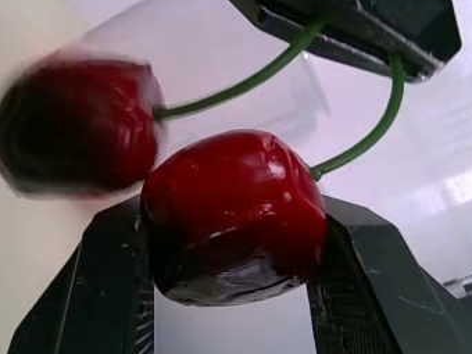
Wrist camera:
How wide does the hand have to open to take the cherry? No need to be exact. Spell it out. Twenty-eight millimetres
